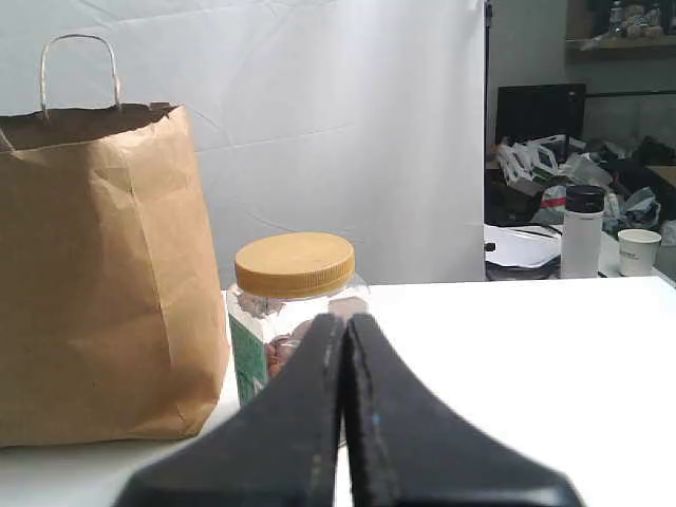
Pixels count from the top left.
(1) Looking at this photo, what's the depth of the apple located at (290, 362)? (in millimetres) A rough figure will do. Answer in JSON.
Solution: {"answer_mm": null}
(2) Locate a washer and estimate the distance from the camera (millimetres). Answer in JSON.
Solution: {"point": null, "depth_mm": null}
(3) Does the surface at (143, 393) or the surface at (574, 334) sit farther from the camera? Answer in JSON.
Solution: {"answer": "surface at (574, 334)"}
(4) Point to any bag, then give the depth in millimetres. Answer in JSON.
Solution: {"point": [100, 269], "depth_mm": 376}
